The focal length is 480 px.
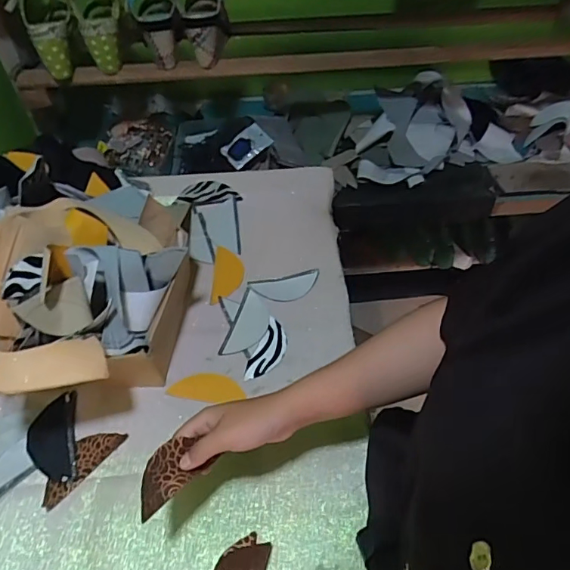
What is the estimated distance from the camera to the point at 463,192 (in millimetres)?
999

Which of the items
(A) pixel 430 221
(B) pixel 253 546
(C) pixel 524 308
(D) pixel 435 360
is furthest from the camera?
(A) pixel 430 221

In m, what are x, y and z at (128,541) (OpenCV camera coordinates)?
(-0.169, 0.276, 0.516)

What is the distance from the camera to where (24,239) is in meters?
0.50

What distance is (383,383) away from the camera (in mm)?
448

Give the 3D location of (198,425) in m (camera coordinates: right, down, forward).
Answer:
(-0.084, 0.136, 0.463)

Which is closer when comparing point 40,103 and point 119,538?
point 119,538

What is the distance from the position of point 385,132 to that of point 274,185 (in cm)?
33.4

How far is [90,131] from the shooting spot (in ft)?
3.93

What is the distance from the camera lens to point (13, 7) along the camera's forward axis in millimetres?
749

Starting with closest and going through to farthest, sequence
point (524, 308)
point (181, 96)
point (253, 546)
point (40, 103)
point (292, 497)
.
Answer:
point (524, 308) → point (253, 546) → point (292, 497) → point (40, 103) → point (181, 96)

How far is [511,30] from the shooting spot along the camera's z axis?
887 millimetres

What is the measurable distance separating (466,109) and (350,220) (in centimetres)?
36.4

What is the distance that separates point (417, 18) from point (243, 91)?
0.43m

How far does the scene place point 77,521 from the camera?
527 mm

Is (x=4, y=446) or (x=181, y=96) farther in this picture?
(x=181, y=96)

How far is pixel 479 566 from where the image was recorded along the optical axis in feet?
0.75

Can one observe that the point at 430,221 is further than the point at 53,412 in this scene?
Yes

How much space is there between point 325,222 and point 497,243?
0.74 metres

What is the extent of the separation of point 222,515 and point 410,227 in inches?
30.56

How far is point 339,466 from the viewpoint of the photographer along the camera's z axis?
562mm

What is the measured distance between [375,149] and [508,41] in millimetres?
306

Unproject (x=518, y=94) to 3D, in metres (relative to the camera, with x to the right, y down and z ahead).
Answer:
(0.558, -0.457, 1.150)
